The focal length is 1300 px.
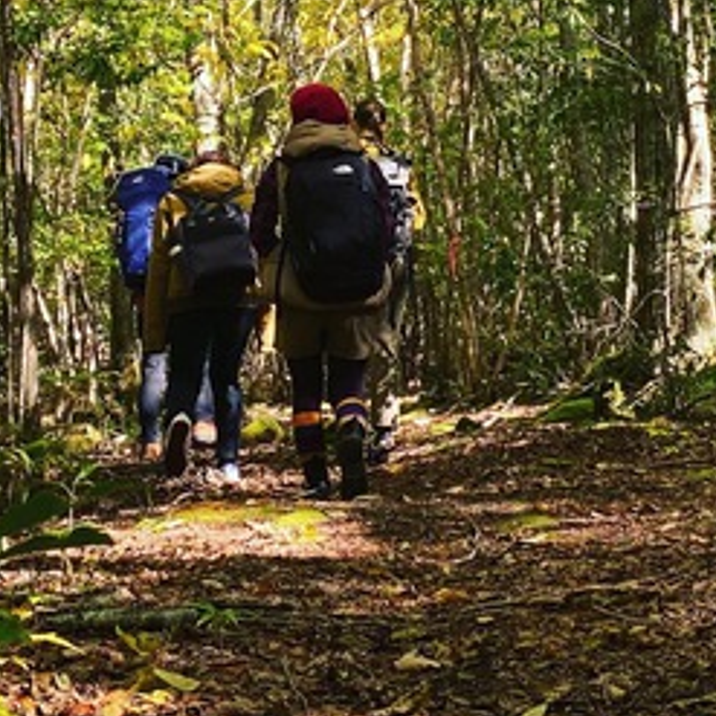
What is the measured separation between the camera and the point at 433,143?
40.7 feet

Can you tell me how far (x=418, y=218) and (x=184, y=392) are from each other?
2395 mm

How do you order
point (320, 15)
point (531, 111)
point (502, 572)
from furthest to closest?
point (320, 15) > point (531, 111) > point (502, 572)

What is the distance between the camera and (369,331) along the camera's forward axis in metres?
6.73

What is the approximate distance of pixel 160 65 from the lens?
10.9 meters

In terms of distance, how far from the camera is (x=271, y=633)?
429 cm

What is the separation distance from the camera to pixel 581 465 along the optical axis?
23.5ft

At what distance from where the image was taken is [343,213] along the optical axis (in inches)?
254

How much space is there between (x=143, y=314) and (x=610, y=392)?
118 inches

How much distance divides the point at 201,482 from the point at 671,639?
3985 mm

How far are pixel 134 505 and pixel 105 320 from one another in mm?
14880

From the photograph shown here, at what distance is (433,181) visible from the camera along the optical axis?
13.2 meters

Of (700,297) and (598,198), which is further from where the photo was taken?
(598,198)

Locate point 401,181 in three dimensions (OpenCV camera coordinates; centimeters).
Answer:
(28, -114, 834)

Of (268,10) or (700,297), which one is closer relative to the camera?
(700,297)

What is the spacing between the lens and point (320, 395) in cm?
684

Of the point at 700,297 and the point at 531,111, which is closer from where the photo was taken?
the point at 700,297

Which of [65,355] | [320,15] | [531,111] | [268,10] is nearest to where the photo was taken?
[531,111]

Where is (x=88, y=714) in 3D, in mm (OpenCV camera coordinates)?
(-703, 914, 3503)

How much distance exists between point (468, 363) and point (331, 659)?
269 inches

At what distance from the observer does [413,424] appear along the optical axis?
34.2 ft

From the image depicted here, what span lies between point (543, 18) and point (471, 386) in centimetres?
310

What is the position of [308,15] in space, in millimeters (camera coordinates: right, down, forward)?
(-1021, -7110, 26475)
